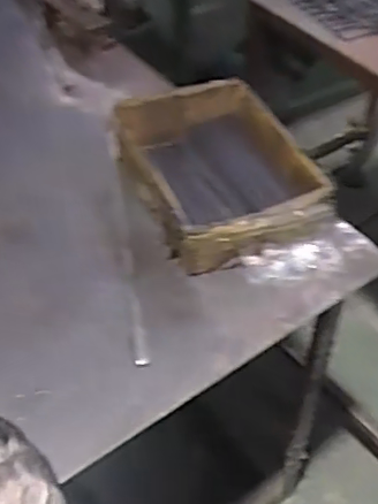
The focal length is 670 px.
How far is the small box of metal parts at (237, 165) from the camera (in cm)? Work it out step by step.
Edges: (130, 98), (210, 272)
Physical size ≈ 22.5 cm
Size in pixels = √((210 - 130)² + (272 - 98)²) = 192 px
Distance from the camera = focal length · physical size / size in pixels = 670 · 22.5 / 192 = 78.5 cm
